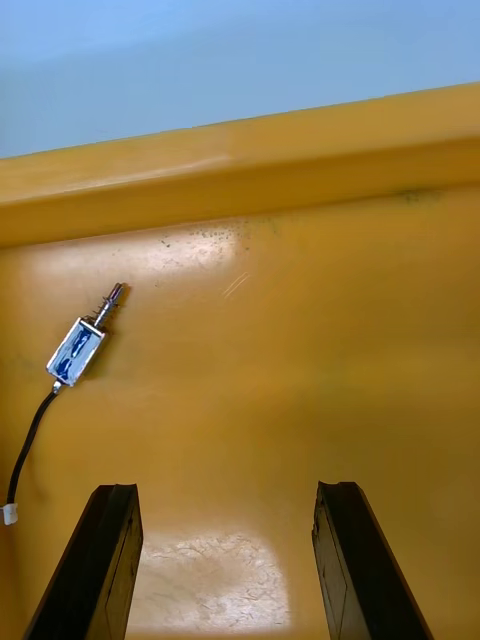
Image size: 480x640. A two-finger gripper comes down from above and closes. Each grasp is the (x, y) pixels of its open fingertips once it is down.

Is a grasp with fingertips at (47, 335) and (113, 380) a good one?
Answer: Yes

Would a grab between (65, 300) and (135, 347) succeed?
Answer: Yes

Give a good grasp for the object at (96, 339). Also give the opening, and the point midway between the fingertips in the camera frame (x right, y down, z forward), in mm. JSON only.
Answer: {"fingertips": [[57, 320], [120, 364]], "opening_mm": 39, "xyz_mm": [-70, 16, 196]}

